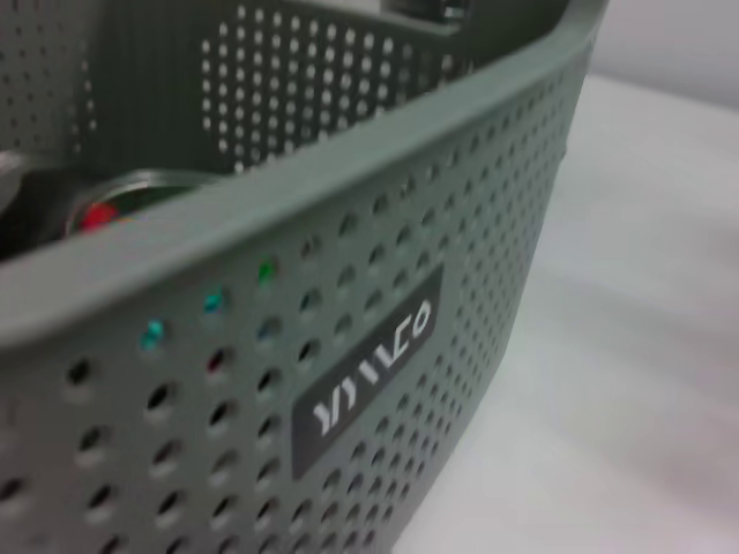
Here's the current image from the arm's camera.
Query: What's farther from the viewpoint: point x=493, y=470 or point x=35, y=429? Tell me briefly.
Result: Point x=493, y=470 lies farther out.
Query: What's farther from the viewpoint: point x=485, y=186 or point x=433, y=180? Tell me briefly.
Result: Point x=485, y=186 lies farther out.
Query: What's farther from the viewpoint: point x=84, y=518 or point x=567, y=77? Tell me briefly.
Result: Point x=567, y=77 lies farther out.
